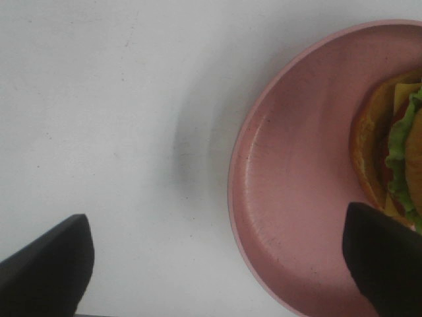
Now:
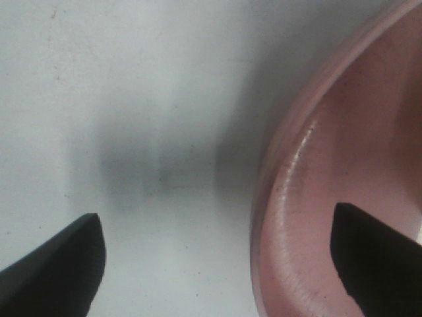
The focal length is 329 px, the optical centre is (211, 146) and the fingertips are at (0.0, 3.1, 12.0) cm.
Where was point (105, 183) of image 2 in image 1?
[140, 147]
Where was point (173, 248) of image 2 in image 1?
[178, 198]
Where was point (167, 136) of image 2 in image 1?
[181, 119]
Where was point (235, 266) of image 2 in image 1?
[219, 214]
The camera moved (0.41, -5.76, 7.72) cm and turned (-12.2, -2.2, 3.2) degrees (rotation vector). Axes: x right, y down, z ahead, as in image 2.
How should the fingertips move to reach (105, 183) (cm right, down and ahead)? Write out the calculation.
Same point in image 1: (140, 147)
Lens distortion: small
With the camera's turn undone = (140, 147) rotated by (12.2, 2.2, -3.2) degrees = (150, 80)
Parallax in y = 80 − 183 = -103 px
Pixels from centre = 80 − 146 = -66 px
Depth = (focal length × move down − pixels from centre × move ahead) ÷ parallax = (329 × (-5.76) − (-66) × 7.72) ÷ (-103) = (-1895.04 − (-509.52)) ÷ (-103) = -1385.52 ÷ (-103) = 13.5 cm
Right of the camera = (x − centre x) × depth ÷ focal length = (105 − 211) × 13.5 ÷ 329 = -4.3 cm
Down from the camera = (y − centre y) × depth ÷ focal length = (183 − 146) × 13.5 ÷ 329 = 1.5 cm
Offset = (right, down, depth) − fingertips = (-4.3, 1.5, 13.5) − (0.0, 3.1, 12.0) = (-4.3, -1.6, 1.5) cm
Would closing now pinch that exact spot? no
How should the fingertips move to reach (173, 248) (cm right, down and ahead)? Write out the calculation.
Same point in image 1: (178, 198)
Lens distortion: small
With the camera's turn undone = (178, 198) rotated by (12.2, 2.2, -3.2) degrees = (192, 129)
Parallax in y = 129 − 248 = -119 px
Pixels from centre = 129 − 146 = -17 px
Depth = (focal length × move down − pixels from centre × move ahead) ÷ parallax = (329 × (-5.76) − (-17) × 7.72) ÷ (-119) = (-1895.04 − (-131.24)) ÷ (-119) = -1763.8 ÷ (-119) = 14.8 cm
Right of the camera = (x − centre x) × depth ÷ focal length = (173 − 211) × 14.8 ÷ 329 = -1.7 cm
Down from the camera = (y − centre y) × depth ÷ focal length = (248 − 146) × 14.8 ÷ 329 = 4.6 cm
Offset = (right, down, depth) − fingertips = (-1.7, 4.6, 14.8) − (0.0, 3.1, 12.0) = (-1.7, 1.5, 2.8) cm
Would closing now pinch that exact spot? no
